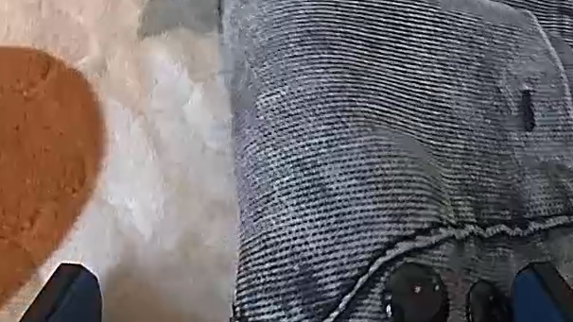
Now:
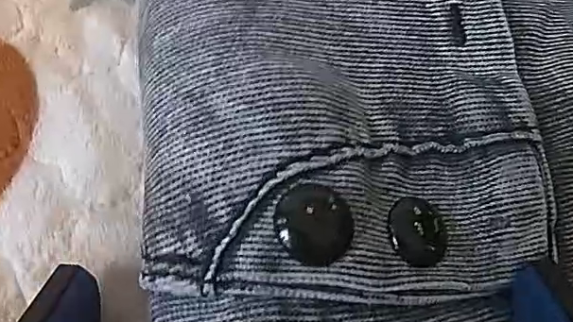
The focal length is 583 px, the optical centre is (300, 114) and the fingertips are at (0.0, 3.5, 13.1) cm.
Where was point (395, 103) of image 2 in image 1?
[472, 185]
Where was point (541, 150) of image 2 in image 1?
out of view
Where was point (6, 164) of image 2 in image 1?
[72, 201]
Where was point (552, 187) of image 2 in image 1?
out of view
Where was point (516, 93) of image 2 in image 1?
out of view
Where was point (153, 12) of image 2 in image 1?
[256, 69]
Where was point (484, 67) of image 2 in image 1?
[549, 153]
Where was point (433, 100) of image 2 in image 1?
[502, 184]
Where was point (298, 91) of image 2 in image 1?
[405, 170]
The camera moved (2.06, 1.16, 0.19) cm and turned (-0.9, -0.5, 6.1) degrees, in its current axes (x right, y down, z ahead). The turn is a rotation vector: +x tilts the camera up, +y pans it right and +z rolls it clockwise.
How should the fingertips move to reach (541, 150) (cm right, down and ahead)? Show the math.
Match in image 1: out of view, so can't triangulate
Depth by eye: about 12.0 cm
Right of the camera: about 5.3 cm
Down from the camera: about 0.8 cm
Offset = (right, down, depth) - fingertips = (5.3, 0.8, 12.0) - (0.0, 3.5, 13.1) = (5.3, -2.7, -1.1) cm
Is that point where the fingertips would close? no
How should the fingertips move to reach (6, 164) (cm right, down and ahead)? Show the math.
Match in image 1: (72, 201)
Lens distortion: too large to triangulate
Depth by eye: about 12.5 cm
Right of the camera: about -7.0 cm
Down from the camera: about 1.2 cm
Offset = (right, down, depth) - fingertips = (-7.0, 1.2, 12.5) - (0.0, 3.5, 13.1) = (-7.0, -2.3, -0.6) cm
Is that point where the fingertips would close? no
